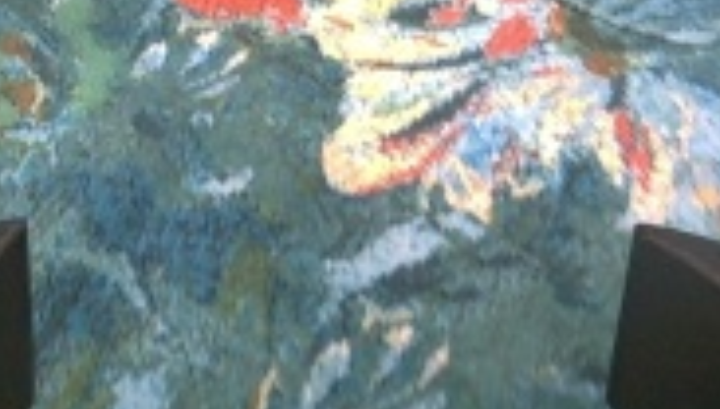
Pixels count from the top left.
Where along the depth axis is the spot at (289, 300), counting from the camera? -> Roughly 13.1 centimeters
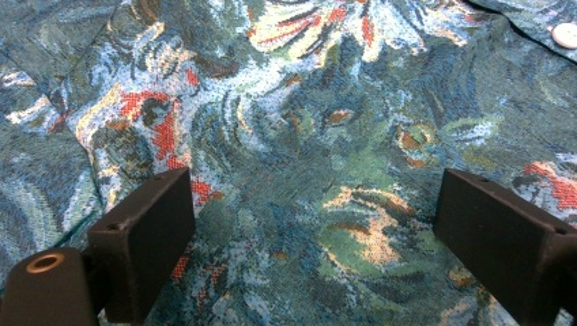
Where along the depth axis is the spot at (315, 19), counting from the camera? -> Roughly 13.0 centimeters
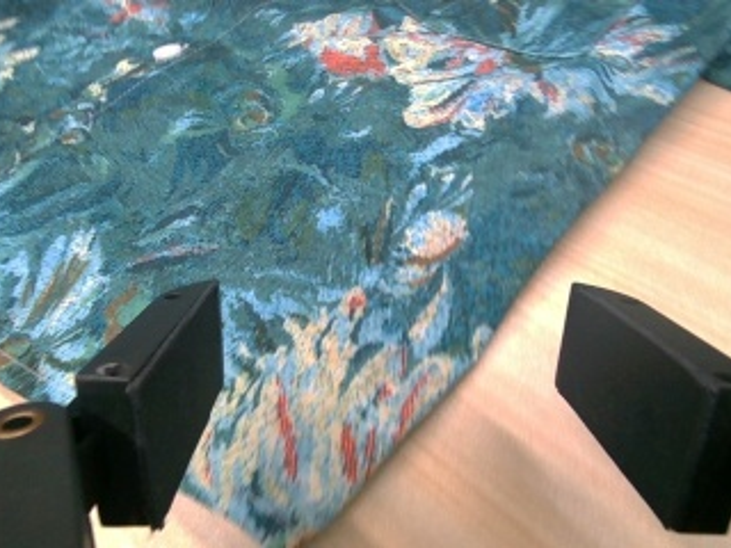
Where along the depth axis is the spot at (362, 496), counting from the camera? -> Roughly 11.1 centimeters
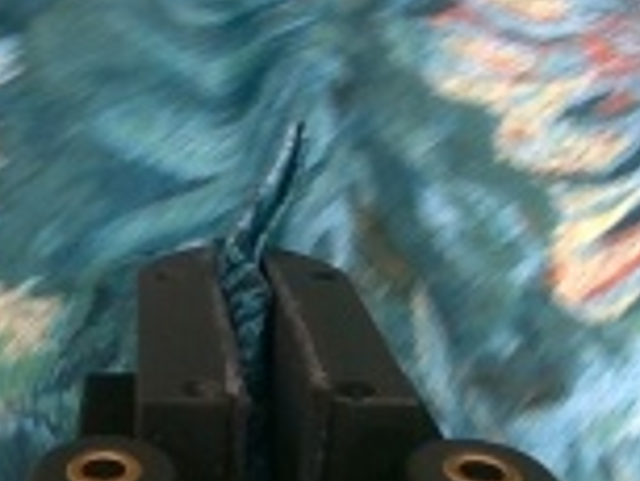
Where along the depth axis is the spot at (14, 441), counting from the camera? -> Roughly 13.3 centimeters
